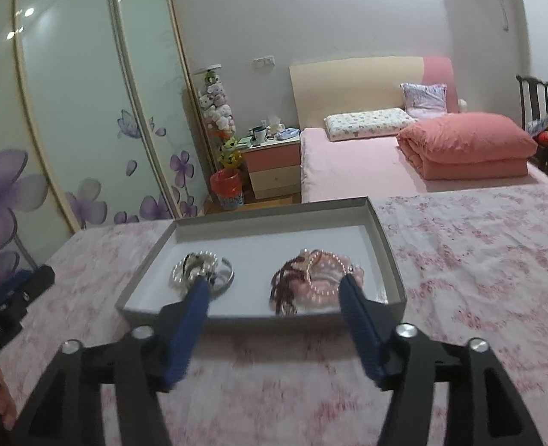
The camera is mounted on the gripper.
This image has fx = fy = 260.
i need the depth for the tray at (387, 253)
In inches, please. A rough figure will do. about 11 inches
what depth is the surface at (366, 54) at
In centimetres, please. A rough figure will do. about 179 centimetres
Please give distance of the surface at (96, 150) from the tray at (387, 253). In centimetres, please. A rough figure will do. about 136 centimetres
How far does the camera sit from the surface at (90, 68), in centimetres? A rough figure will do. about 96 centimetres
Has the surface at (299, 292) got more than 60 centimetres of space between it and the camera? no
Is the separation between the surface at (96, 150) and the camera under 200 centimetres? yes
